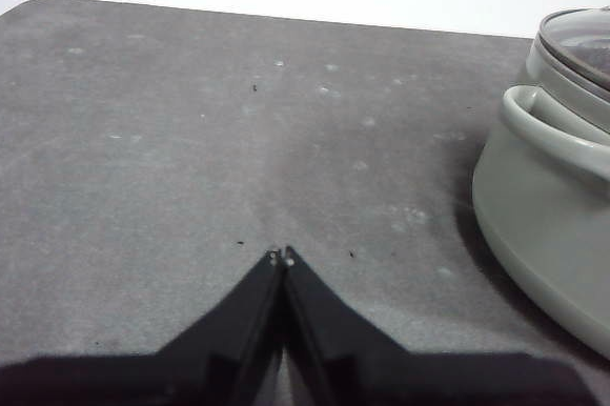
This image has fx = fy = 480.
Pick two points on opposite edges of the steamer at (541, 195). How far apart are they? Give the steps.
Physical size ~ 16.9 cm
Edges: (541, 22), (541, 308)
Size in pixels = 308 - 22 = 286 px
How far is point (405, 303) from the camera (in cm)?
28.1
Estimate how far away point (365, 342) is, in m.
0.08
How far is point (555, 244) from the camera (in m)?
0.25
